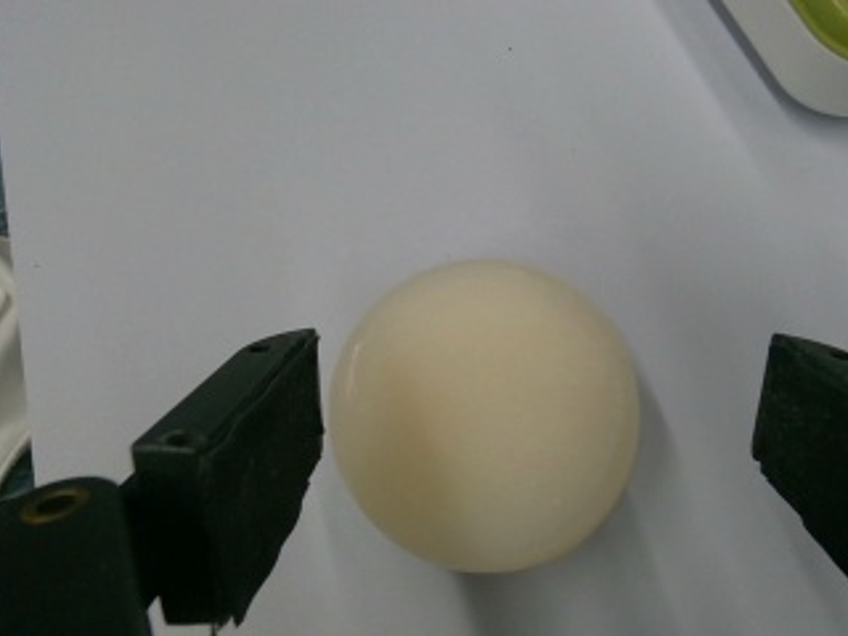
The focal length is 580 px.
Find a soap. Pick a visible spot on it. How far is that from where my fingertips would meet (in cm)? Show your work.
Where the fingertips would meet: pixel (527, 351), depth ≈ 11.2 cm
Soap: pixel (486, 412), depth ≈ 11.2 cm
Forward = object depth - fingertip depth = 11.2 - 11.2 = 0.0 cm
Right of the fingertips ≈ -0.8 cm
Down from the fingertips ≈ 1.2 cm
Total distance = √(forward² + right² + down²) = √(0.0² + (-0.8)² + 1.2²) = 1.4 cm
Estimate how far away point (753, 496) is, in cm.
14.1
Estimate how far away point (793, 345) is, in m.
0.09
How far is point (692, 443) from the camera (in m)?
0.15
